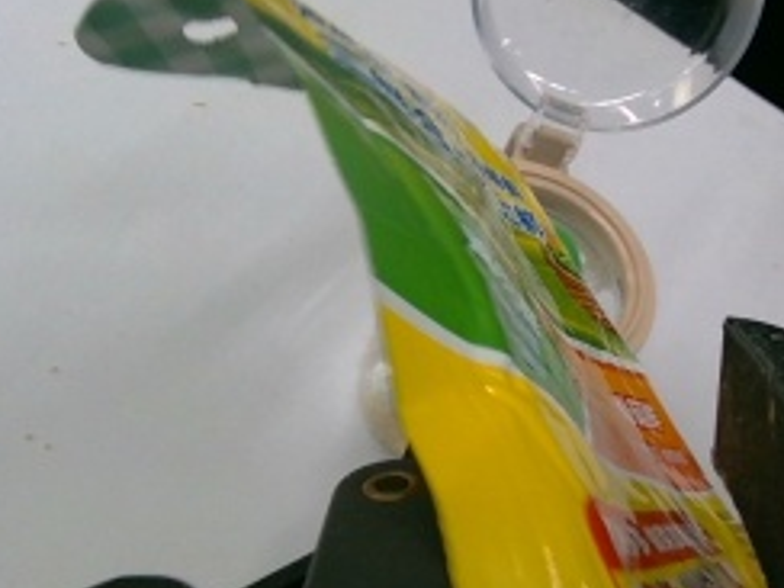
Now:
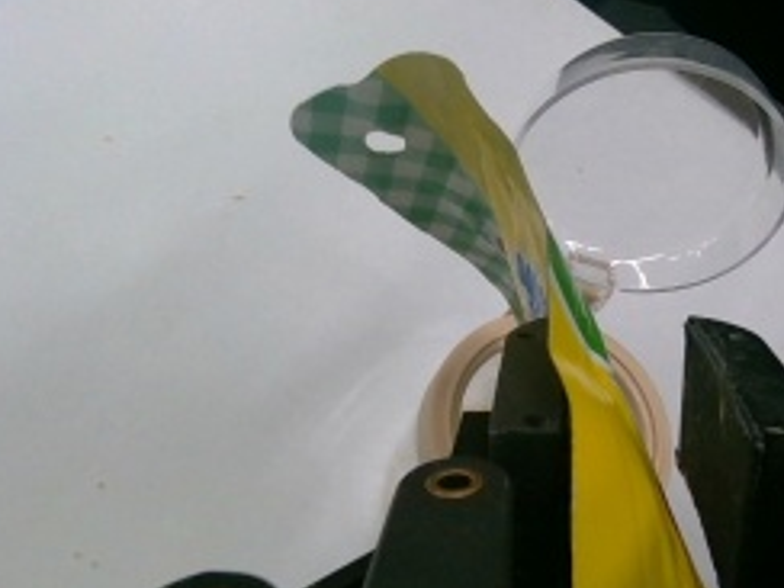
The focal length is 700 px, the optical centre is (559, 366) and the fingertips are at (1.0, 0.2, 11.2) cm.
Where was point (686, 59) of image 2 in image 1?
out of view
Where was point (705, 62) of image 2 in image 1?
out of view
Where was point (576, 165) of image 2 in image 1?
out of view
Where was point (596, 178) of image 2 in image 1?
[565, 8]
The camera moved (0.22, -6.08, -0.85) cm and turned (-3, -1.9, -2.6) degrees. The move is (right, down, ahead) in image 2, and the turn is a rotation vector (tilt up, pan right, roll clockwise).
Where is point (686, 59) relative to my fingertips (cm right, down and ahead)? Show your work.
In image 1: out of view, so can't triangulate
Depth by eye ≈ 16.5 cm
Right of the camera = (x − centre x) × depth ÷ focal length = (686 − 559) × 16.5 ÷ 700 = 3.0 cm
Down from the camera = (y − centre y) × depth ÷ focal length = (59 − 366) × 16.5 ÷ 700 = -7.2 cm
From the fingertips = (right, down, depth) − fingertips = (3.0, -7.2, 16.5) − (1.0, 0.2, 11.2) = (2.0, -7.4, 5.3) cm
Would the fingertips close on that exact spot? no
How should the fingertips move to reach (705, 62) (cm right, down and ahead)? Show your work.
In image 1: out of view, so can't triangulate
Depth by eye ≈ 16.4 cm
Right of the camera = (x − centre x) × depth ÷ focal length = (705 − 559) × 16.4 ÷ 700 = 3.4 cm
Down from the camera = (y − centre y) × depth ÷ focal length = (62 − 366) × 16.4 ÷ 700 = -7.1 cm
From the fingertips = (right, down, depth) − fingertips = (3.4, -7.1, 16.4) − (1.0, 0.2, 11.2) = (2.4, -7.3, 5.2) cm
Would the fingertips close on that exact spot? no
